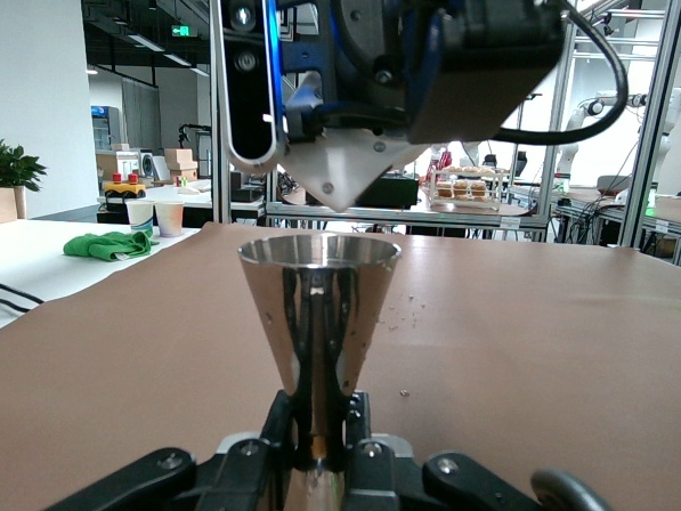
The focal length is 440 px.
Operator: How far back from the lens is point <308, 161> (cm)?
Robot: Around 23.7 centimetres.
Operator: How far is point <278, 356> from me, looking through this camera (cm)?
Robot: Around 13.3 centimetres.
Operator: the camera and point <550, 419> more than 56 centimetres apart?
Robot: No.
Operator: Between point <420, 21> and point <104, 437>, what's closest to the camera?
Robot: Point <420, 21>.
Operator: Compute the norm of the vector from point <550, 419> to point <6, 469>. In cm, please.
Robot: Around 42.9 centimetres.
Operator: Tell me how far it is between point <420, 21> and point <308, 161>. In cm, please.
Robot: Around 10.1 centimetres.
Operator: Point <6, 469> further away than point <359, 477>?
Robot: Yes.
